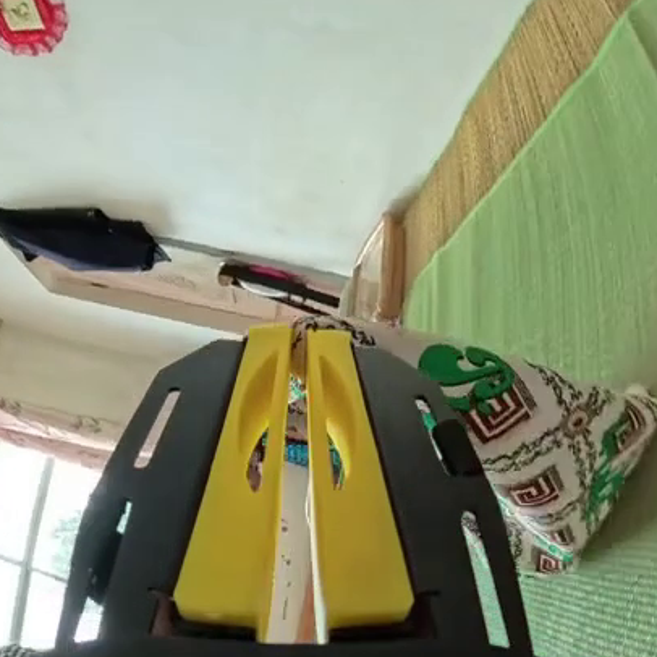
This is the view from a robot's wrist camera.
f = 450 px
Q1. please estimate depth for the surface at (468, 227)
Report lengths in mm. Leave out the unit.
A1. 884

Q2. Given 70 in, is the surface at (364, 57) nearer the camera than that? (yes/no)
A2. yes

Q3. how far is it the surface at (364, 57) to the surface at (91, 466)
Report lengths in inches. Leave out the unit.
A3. 119.8

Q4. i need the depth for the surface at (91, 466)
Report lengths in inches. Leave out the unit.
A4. 110.9

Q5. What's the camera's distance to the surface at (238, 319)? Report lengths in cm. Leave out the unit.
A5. 245.6

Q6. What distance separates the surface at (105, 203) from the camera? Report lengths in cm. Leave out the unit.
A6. 143.2

